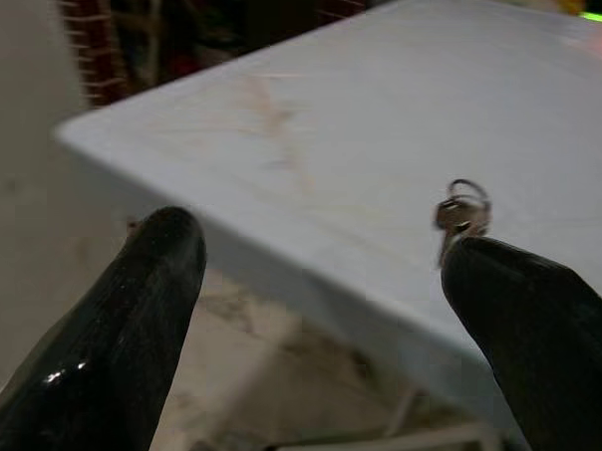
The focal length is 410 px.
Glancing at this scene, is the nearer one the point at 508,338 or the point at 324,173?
the point at 508,338

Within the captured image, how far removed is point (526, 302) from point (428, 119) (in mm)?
286

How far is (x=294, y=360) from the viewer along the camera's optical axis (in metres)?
0.914

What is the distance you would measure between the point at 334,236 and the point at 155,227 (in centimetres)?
13.7

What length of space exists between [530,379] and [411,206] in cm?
17.1

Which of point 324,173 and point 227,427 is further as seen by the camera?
point 227,427

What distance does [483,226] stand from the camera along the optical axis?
221 millimetres

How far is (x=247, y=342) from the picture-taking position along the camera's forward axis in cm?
94.4

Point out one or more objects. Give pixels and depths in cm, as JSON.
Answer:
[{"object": "keys", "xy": [461, 212], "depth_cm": 22.5}]

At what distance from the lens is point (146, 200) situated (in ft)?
0.821

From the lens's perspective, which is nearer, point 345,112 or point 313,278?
point 313,278

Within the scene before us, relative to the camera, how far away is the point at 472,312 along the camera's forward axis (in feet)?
0.299

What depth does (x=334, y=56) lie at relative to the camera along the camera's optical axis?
443mm

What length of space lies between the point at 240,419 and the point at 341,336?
728 mm

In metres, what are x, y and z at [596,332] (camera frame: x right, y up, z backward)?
(0.045, -0.016, -0.061)

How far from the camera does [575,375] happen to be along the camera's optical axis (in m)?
0.062

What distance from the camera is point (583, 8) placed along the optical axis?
1.043 meters

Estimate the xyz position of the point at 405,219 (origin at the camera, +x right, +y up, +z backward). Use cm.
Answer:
(5.8, 0.3, -22.7)
